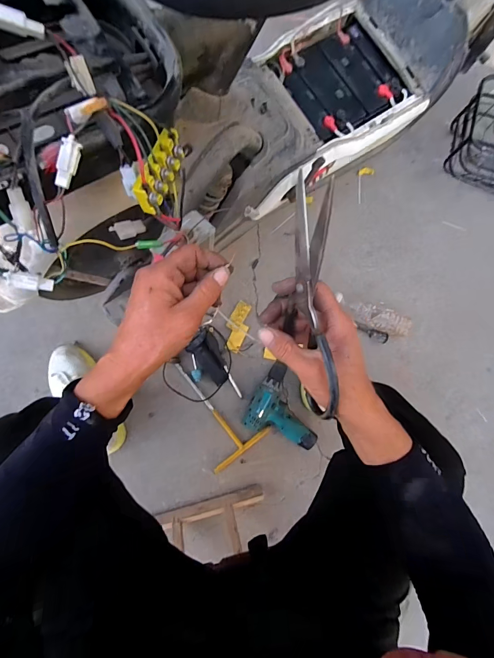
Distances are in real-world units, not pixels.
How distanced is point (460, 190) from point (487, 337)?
455 millimetres

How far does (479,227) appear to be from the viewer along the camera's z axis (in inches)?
39.81

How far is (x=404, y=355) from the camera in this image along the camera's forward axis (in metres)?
0.95

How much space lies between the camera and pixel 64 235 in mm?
429

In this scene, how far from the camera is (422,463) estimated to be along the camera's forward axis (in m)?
0.34

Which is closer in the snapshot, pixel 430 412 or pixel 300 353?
pixel 300 353

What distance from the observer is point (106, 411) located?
1.001ft

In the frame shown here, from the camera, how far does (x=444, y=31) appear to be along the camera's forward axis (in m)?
0.64

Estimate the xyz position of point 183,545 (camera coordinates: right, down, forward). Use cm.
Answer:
(-14.2, 48.6, 75.9)

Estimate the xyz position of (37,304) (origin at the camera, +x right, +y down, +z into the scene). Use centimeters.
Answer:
(-50.4, -5.9, 81.4)

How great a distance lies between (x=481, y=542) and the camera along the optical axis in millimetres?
347

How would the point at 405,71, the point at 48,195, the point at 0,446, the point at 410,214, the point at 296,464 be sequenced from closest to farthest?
the point at 48,195
the point at 0,446
the point at 405,71
the point at 296,464
the point at 410,214

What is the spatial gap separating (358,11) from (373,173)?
375 millimetres

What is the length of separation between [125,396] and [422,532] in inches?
12.54

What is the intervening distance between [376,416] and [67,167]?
0.34 meters

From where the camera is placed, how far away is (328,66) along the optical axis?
67.2 centimetres

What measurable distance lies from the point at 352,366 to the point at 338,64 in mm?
684

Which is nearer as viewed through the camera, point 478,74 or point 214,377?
point 214,377

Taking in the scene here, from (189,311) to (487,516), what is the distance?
110.2 centimetres

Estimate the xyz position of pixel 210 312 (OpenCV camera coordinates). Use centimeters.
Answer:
(-9.5, -4.3, 88.7)

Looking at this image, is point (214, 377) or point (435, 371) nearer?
point (214, 377)

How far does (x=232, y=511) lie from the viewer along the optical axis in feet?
2.56

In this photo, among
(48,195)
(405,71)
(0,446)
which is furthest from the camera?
(405,71)
